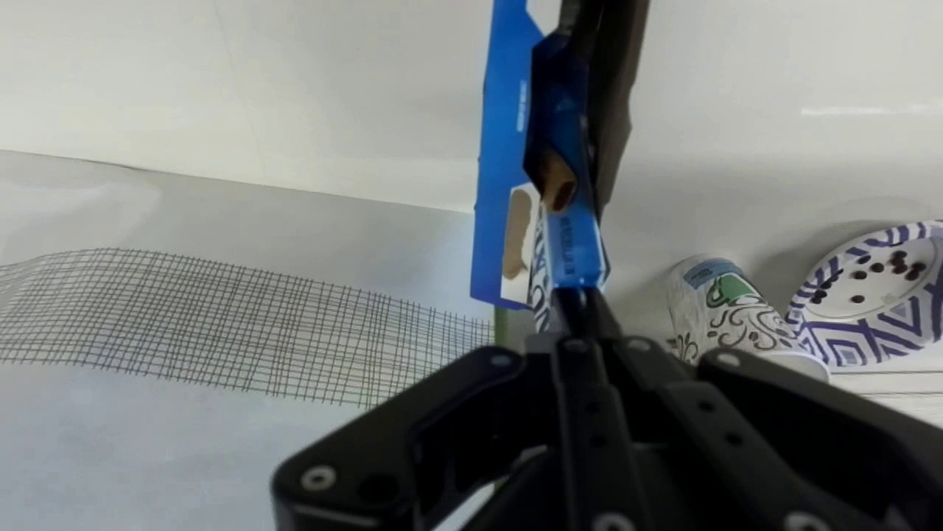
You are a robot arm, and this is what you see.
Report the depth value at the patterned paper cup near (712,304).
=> The patterned paper cup near (712,304) sits about 36.9 cm away.
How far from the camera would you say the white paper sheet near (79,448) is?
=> I'd estimate 23.3 cm.
